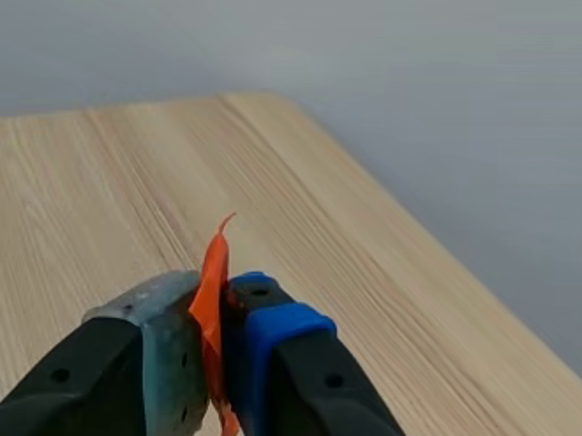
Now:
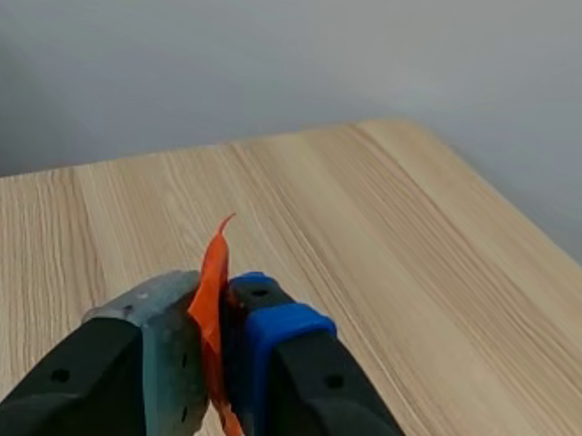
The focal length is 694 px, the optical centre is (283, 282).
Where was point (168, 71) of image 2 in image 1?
[19, 31]
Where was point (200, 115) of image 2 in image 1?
[56, 81]
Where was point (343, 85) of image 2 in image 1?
[208, 55]
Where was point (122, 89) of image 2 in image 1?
out of view
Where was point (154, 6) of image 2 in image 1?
out of view
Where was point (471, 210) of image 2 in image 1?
[335, 187]
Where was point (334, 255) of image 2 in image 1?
[190, 229]
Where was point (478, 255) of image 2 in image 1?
[340, 231]
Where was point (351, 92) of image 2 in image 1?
[217, 63]
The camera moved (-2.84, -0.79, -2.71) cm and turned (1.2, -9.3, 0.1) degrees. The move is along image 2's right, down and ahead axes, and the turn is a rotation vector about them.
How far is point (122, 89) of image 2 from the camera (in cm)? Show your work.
Same point in image 1: out of view, so can't triangulate
Depth ≈ 87.1 cm
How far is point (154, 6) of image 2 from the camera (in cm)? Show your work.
Same point in image 1: out of view, so can't triangulate
Depth ≈ 79.4 cm
